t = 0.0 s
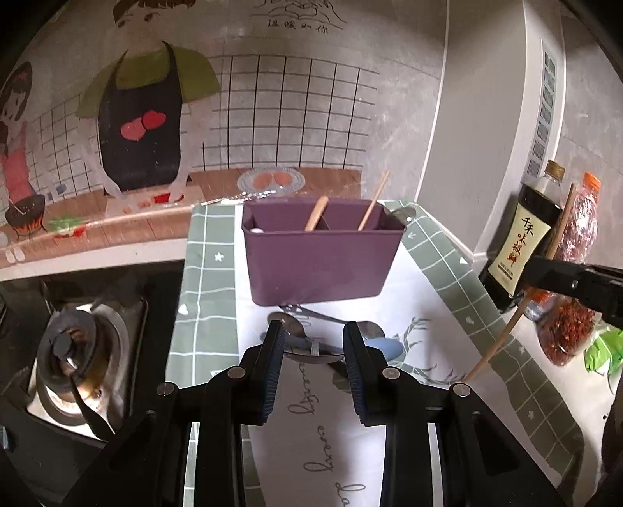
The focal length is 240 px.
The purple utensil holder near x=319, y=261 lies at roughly 10.5 in from the camera.
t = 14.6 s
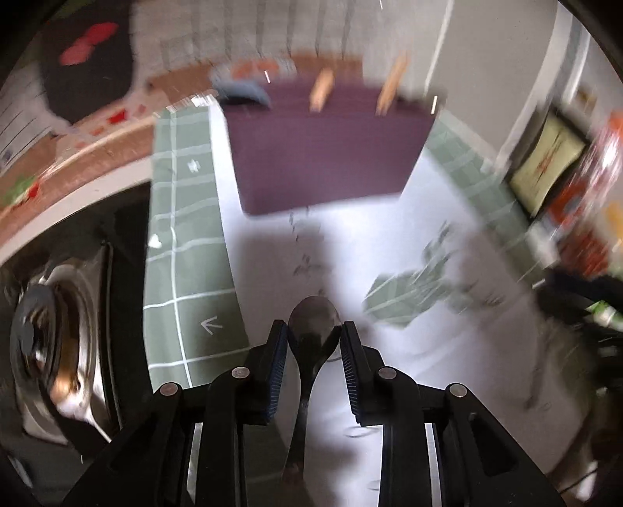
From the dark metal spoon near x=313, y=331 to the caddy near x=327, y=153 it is 5.3 in.
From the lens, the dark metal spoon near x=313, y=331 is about 4.9 in away.
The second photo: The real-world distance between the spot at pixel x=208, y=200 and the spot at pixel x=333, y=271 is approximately 5.5 in.
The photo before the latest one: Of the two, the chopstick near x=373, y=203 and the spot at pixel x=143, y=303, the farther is the chopstick near x=373, y=203.
